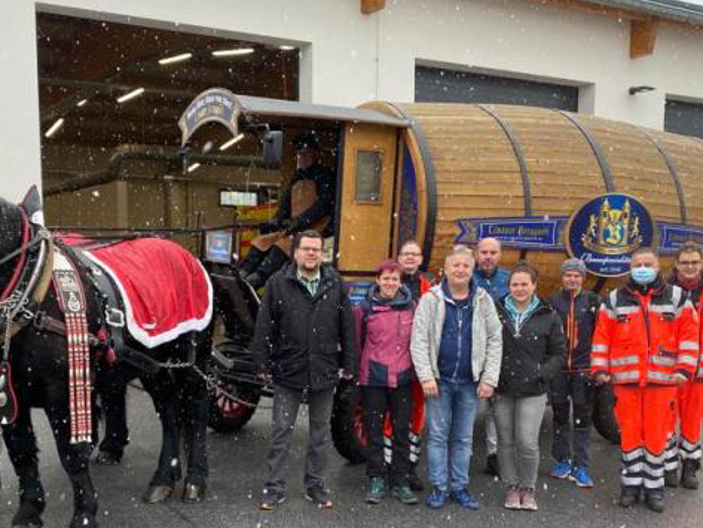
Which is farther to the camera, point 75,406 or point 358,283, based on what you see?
point 358,283

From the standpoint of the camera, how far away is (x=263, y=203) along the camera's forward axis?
8.54 metres

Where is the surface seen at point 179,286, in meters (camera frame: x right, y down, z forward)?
(-1.12, 0.14, 4.38)

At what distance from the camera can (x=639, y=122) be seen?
12.2 metres

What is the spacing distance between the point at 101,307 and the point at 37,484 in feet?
3.39

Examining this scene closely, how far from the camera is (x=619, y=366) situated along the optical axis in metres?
4.59

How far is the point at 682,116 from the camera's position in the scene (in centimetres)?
1328

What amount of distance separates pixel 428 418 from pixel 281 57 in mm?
9842

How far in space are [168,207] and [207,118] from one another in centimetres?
1490

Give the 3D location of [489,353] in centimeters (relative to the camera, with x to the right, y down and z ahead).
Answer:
(83, 55, 431)

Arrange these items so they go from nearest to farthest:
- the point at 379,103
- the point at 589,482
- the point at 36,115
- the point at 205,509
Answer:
1. the point at 205,509
2. the point at 589,482
3. the point at 379,103
4. the point at 36,115

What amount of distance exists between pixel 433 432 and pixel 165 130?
17343mm

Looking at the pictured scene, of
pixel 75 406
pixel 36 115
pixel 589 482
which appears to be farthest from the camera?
pixel 36 115

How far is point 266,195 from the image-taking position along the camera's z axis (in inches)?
368

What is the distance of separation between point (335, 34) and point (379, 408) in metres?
6.68

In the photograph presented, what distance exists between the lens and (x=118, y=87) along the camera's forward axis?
47.6 ft

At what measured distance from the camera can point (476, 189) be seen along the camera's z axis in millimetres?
5307

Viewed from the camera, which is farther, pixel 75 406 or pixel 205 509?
pixel 205 509

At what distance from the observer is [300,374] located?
164 inches

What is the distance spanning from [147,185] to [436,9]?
37.5 feet

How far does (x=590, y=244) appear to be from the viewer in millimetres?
5652

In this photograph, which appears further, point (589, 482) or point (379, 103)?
point (379, 103)

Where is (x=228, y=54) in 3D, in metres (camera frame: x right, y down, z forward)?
(-2.16, -3.64, 12.01)
